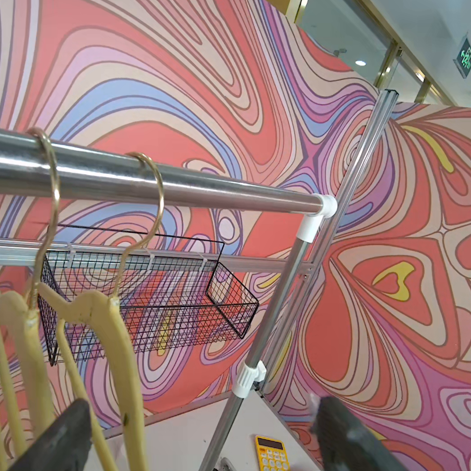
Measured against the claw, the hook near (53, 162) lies left.
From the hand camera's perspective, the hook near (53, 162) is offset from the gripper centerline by 2.5 inches up.
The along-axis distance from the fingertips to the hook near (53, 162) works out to 2.0 inches.
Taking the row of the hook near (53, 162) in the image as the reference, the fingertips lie below it.
